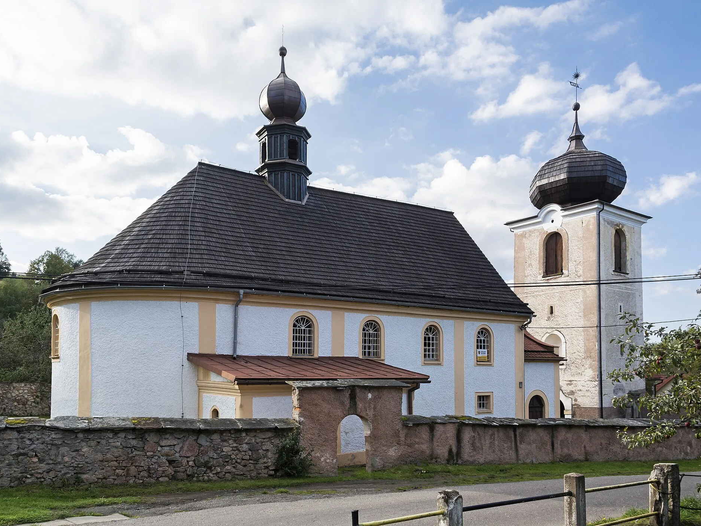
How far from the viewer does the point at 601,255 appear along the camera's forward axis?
31453 millimetres

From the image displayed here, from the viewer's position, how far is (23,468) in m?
10.2

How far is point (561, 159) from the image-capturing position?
33.5 m

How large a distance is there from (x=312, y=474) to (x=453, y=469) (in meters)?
3.37

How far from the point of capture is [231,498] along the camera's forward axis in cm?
1028

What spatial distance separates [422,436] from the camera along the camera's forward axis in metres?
14.1

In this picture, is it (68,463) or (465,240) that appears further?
(465,240)

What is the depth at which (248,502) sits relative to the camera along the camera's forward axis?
10.1 metres

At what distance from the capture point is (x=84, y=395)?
17.4 metres

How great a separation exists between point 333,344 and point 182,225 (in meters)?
6.12

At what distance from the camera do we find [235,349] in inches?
719

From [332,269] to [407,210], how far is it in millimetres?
7376

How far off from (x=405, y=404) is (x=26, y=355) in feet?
74.5

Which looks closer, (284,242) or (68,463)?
(68,463)

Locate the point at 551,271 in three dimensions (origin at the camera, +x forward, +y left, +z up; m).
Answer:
(33.95, -10.82, -0.45)

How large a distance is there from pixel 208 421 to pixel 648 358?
7.55 metres

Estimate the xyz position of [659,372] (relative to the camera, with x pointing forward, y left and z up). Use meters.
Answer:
(9.10, -4.45, -1.57)

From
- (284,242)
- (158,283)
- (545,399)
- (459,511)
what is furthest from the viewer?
(545,399)

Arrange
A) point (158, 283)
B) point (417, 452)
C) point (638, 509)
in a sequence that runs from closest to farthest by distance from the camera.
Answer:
point (638, 509), point (417, 452), point (158, 283)

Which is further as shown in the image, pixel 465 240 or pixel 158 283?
pixel 465 240

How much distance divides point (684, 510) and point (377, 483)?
17.4 feet

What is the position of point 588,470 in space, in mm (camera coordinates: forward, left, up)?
(15033, -5652, -4938)

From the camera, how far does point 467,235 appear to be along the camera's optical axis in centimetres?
2898
